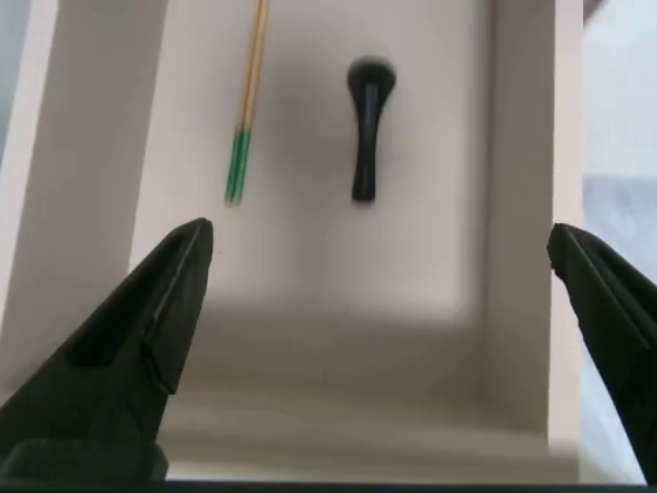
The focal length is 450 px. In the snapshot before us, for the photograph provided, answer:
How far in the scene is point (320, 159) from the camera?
44.8 cm

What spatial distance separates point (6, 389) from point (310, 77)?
362mm

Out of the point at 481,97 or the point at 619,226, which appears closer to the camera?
the point at 481,97

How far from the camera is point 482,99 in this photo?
1.374 feet

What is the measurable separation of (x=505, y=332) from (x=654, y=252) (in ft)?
1.856

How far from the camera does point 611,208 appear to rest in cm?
74.9

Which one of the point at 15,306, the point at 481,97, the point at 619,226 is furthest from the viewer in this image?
the point at 619,226

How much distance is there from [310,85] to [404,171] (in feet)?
0.430

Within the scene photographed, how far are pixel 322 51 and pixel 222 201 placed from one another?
0.185 m

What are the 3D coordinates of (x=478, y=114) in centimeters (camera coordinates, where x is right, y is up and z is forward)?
(14.4, 12.7, 42.1)

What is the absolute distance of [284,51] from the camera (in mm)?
461

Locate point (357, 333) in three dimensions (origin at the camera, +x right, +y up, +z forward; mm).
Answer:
(28, -83, 425)

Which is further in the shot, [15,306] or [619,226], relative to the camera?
[619,226]

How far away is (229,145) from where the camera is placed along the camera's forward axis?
0.453 metres

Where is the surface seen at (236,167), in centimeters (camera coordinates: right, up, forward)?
(-9.1, 7.8, 44.7)

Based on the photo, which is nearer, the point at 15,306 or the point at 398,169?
the point at 15,306

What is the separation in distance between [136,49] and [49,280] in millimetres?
224

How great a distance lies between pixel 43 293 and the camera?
32.8 centimetres

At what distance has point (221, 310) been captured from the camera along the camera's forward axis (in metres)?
0.433

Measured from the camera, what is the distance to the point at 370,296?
42.8 cm

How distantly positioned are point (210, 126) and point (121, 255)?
151mm

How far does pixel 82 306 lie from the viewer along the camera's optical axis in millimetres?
371

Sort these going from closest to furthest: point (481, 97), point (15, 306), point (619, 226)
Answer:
point (15, 306) < point (481, 97) < point (619, 226)
